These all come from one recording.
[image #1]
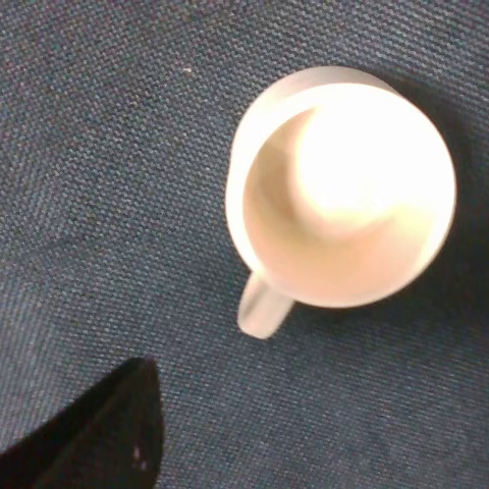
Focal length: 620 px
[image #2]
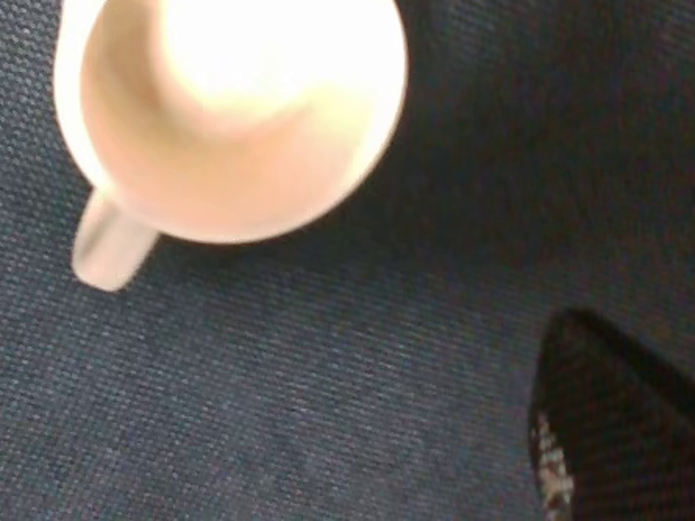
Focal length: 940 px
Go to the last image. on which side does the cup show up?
left
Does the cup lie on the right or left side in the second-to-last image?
right
